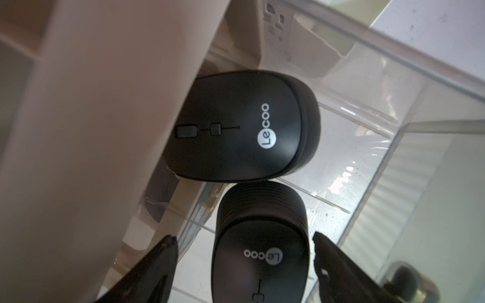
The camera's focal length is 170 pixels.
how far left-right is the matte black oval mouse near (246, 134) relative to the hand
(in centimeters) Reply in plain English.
For the matte black oval mouse near (246, 134): 0.2 cm right.
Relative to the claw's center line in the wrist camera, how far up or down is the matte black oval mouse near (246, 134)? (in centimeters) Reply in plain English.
5.4 cm up in the wrist view.
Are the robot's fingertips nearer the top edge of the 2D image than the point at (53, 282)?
Yes.
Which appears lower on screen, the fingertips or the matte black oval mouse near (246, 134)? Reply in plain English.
The fingertips are lower in the picture.
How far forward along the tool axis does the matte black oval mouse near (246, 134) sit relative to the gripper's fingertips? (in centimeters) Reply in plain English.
About 2.1 cm, forward only.
